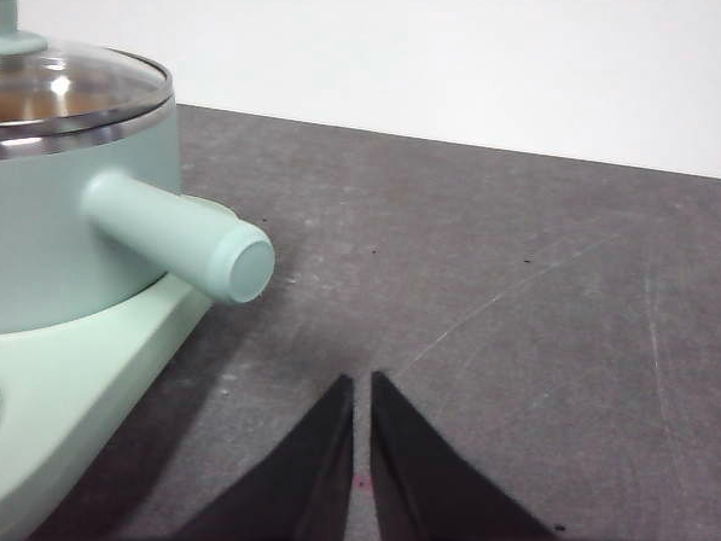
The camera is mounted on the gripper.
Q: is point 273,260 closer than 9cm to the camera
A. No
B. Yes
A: A
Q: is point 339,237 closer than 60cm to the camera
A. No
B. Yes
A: B
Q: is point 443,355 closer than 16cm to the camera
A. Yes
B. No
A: B
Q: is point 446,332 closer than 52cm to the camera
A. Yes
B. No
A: A
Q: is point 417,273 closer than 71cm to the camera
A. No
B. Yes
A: B
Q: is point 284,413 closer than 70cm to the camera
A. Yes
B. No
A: A
